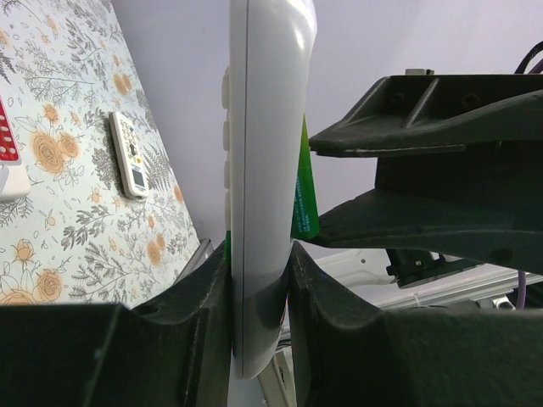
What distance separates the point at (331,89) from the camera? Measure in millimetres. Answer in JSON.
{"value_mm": 728}
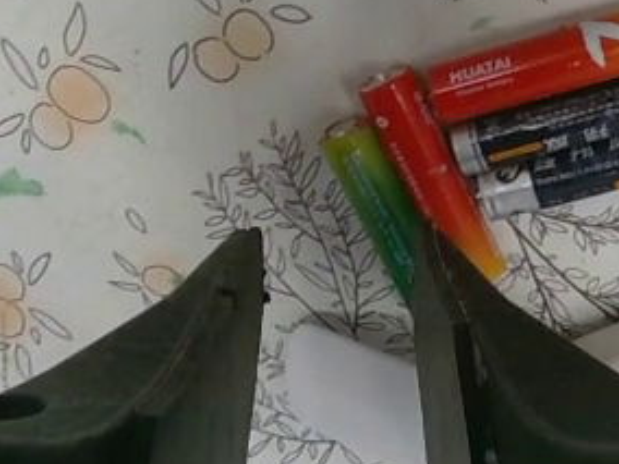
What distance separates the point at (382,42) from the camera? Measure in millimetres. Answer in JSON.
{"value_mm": 147}
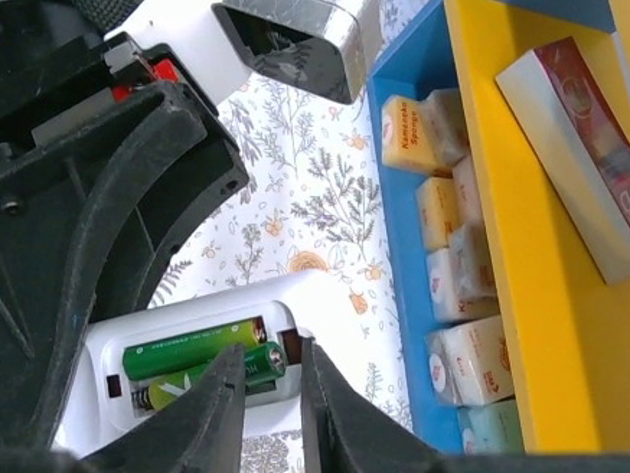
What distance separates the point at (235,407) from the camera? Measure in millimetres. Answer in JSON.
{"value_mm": 118}
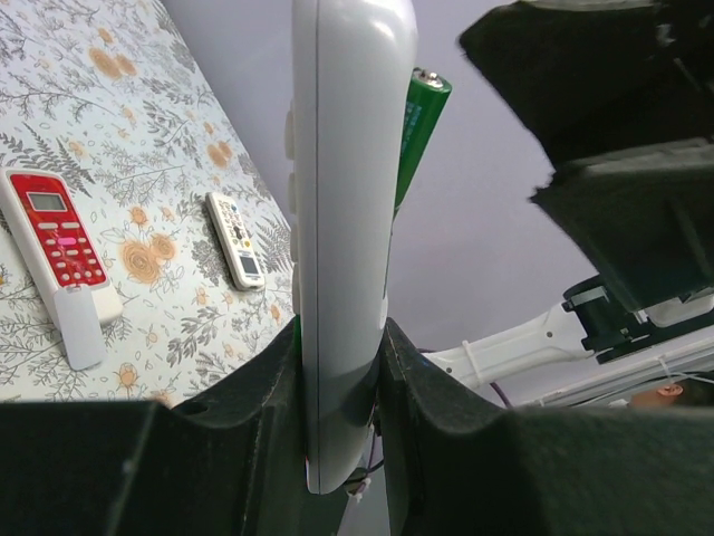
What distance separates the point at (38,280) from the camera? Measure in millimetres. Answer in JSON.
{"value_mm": 310}
